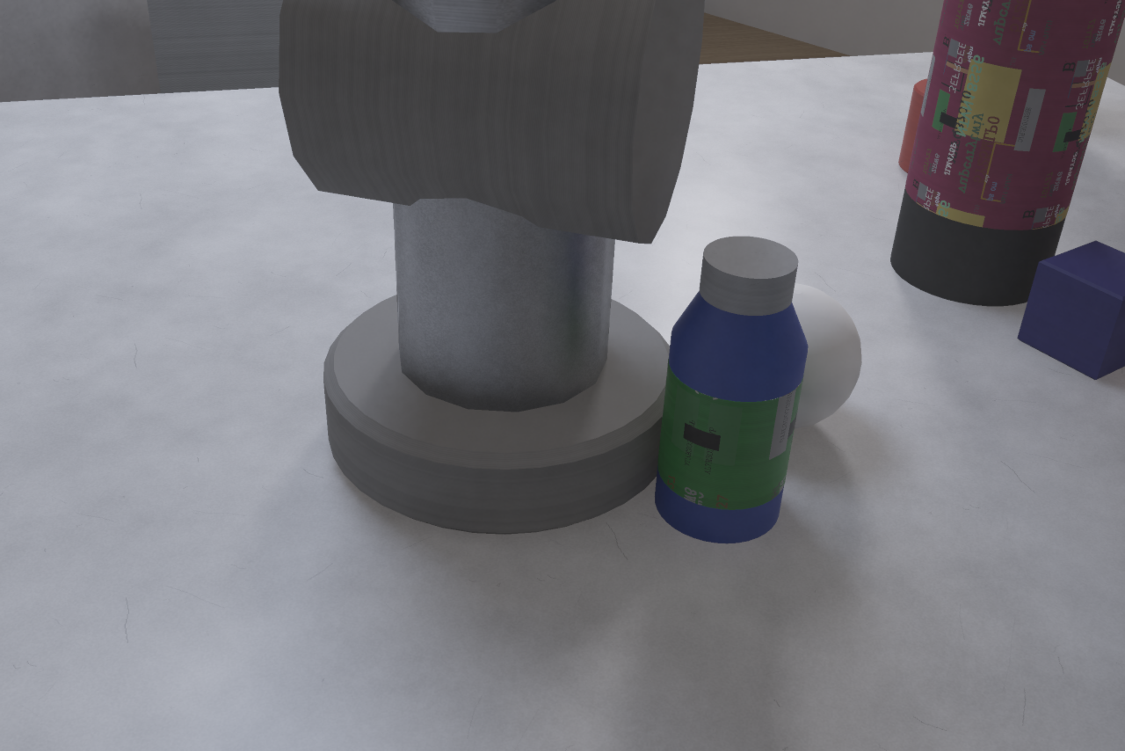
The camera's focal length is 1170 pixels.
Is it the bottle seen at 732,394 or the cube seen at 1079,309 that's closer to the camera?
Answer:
The bottle.
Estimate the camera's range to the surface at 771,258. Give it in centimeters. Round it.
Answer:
About 37 centimetres.
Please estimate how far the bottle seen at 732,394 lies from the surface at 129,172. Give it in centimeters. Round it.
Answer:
About 42 centimetres.
